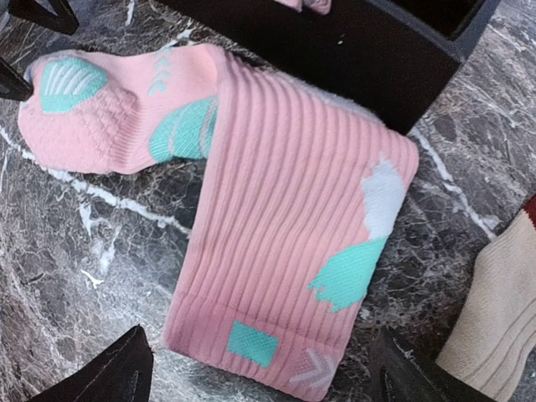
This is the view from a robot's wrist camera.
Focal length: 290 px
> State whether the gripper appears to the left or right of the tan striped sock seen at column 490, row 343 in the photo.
left
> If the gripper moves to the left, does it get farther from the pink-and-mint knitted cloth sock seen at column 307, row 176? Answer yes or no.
yes
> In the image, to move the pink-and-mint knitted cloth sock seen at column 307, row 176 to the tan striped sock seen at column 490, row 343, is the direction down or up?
down
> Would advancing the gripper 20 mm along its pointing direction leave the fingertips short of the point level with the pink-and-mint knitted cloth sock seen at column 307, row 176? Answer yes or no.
yes
